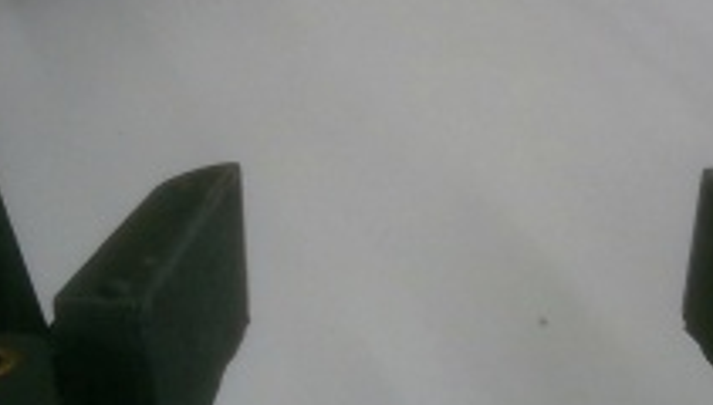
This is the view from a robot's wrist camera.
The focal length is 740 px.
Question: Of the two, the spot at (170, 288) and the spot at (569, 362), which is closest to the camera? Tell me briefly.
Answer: Pretty sure it's the spot at (170, 288).

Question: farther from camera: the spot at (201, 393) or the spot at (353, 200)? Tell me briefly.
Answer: The spot at (353, 200) is further away.

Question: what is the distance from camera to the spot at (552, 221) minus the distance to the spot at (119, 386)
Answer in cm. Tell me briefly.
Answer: The gap is 16.2 centimetres.

